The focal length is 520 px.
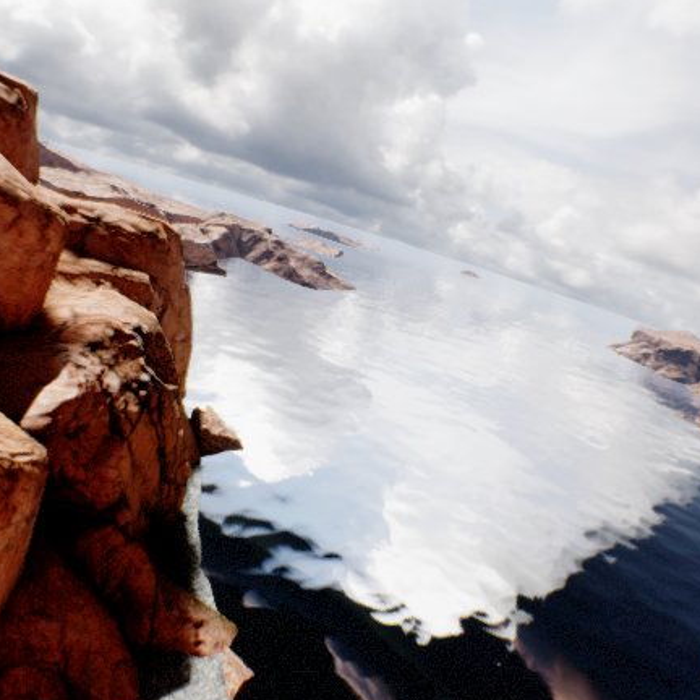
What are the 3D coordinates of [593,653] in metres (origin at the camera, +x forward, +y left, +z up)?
(42.05, -18.84, -23.60)

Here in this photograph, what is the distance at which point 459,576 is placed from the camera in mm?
45731

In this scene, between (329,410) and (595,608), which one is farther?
(329,410)

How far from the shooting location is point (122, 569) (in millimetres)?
28792

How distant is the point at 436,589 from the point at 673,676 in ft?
63.1

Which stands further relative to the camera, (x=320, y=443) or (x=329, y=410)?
(x=329, y=410)

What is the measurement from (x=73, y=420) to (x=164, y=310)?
2839 cm

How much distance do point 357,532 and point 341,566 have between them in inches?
204

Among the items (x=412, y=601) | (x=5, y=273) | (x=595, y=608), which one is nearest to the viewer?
(x=5, y=273)

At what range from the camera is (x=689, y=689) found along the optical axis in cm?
4176

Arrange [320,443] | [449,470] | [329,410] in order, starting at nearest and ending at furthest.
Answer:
1. [320,443]
2. [449,470]
3. [329,410]

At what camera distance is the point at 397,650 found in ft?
118

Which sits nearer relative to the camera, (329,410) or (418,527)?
(418,527)

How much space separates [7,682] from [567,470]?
71.8 meters

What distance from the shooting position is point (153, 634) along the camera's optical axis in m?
28.9

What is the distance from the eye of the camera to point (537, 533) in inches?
2235

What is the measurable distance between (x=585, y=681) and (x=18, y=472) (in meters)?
40.2

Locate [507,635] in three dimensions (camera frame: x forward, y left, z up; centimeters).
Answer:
(4076, -1188, -2170)

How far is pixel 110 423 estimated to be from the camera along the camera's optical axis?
2902cm

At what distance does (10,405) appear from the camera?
24881 mm

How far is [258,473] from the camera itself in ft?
166

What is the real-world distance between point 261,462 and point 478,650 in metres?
25.3

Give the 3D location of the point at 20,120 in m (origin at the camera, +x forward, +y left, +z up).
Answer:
(32.68, 21.72, 15.04)
